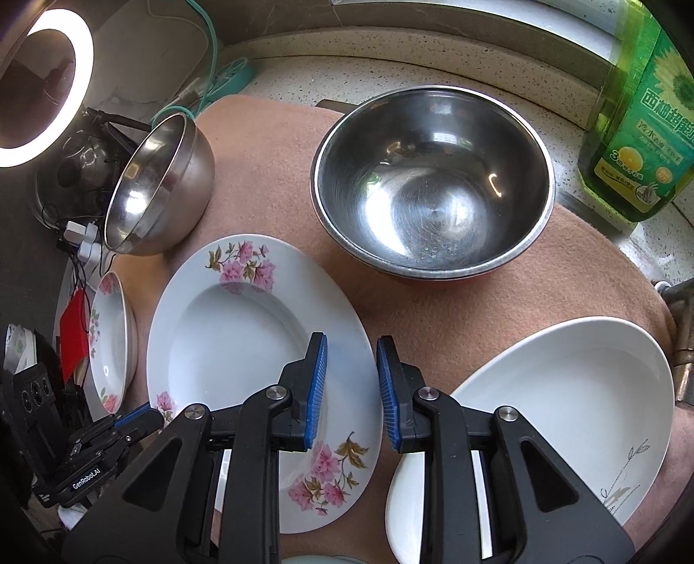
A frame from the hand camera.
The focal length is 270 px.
Estimate the real-world distance between the surface at (407, 350) and the red-sided bowl at (433, 186). A rough figure will do.
Answer:
87mm.
Can you estimate how far the surface at (341, 76) is from the surface at (389, 69)? A rough figure will do.
Answer:
60mm.
Give me the depth of the red-sided bowl at (433, 186). A rough figure will do.
Answer:
131mm.
